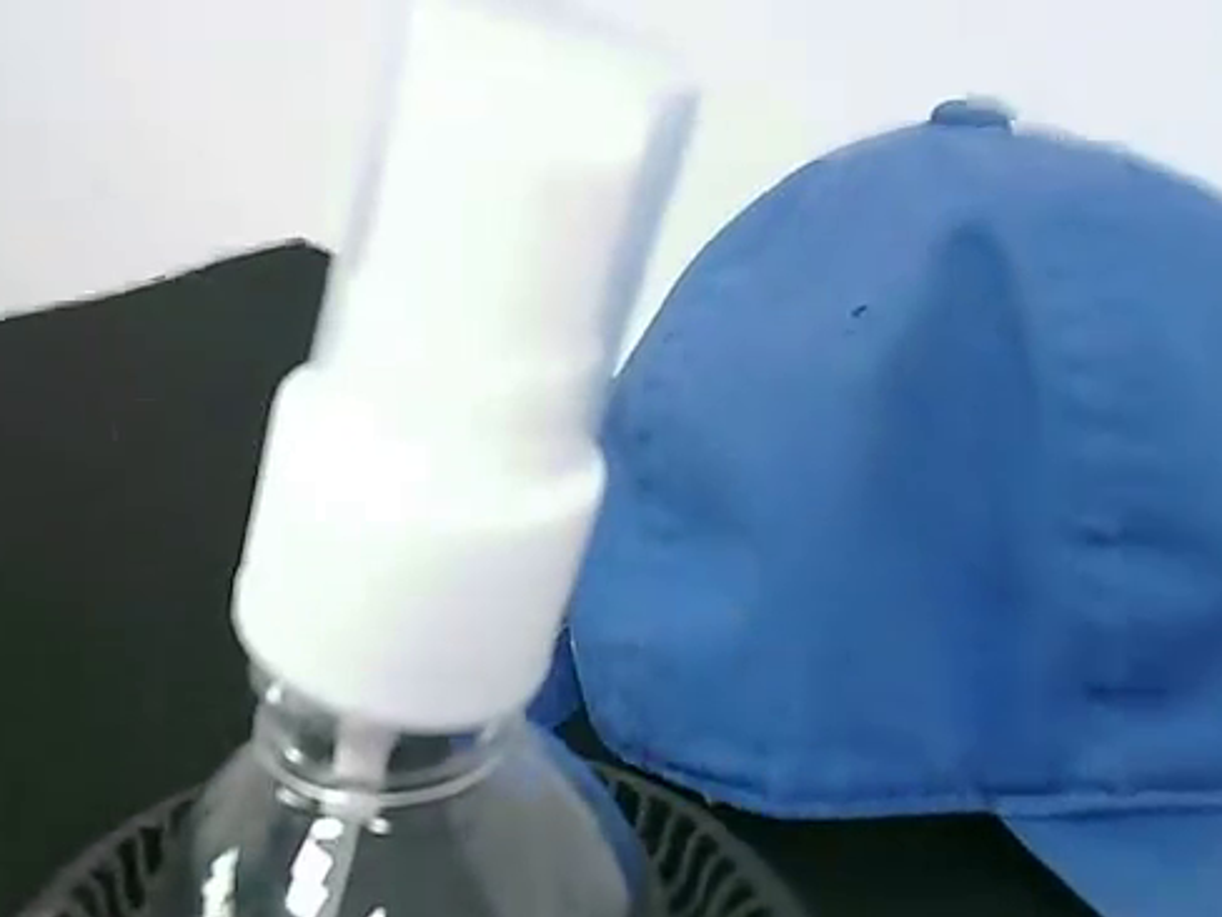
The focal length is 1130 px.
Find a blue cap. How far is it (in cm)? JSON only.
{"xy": [937, 502], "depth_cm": 20.3}
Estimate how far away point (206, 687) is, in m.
0.245
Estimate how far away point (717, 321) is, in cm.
23.2
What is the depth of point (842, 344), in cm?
21.0
